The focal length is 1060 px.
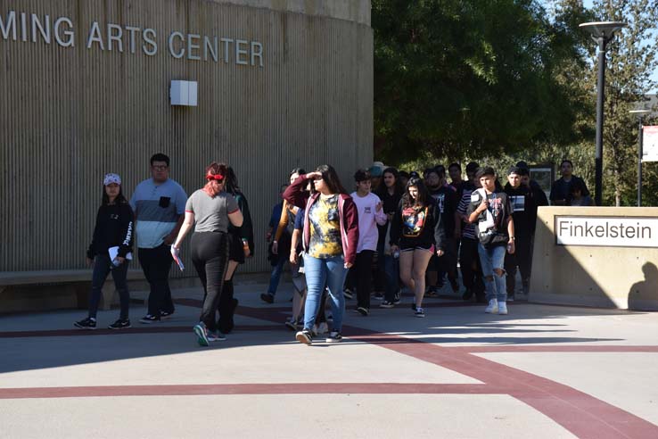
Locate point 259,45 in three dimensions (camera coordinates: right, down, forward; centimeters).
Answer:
(-105, -262, 1602)

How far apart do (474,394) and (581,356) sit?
2273 mm

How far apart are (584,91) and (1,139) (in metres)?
23.8

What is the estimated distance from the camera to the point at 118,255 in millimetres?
11219

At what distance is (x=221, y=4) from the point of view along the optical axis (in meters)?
15.6

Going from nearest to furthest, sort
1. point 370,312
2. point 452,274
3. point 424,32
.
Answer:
point 370,312 < point 452,274 < point 424,32

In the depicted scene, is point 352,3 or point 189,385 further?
point 352,3

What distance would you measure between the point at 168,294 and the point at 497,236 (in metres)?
4.00

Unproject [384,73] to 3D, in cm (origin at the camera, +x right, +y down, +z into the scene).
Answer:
(116, -303, 2214)

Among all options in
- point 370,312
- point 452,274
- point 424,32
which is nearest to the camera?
point 370,312

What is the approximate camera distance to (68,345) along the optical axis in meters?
9.98

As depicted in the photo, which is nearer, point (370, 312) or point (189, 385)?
point (189, 385)

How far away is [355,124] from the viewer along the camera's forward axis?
17.5 m

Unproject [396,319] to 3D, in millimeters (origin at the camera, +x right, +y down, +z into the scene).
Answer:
(778, 1159, 12289)

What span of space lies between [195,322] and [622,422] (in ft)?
20.1

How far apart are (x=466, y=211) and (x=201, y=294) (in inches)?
154

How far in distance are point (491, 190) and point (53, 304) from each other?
18.6ft

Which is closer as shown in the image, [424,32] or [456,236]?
[456,236]

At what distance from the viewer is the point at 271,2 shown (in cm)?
1625

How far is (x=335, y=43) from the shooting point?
17109 mm

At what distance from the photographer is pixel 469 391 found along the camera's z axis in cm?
786

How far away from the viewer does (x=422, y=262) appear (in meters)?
12.5

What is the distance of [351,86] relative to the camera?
57.2 ft
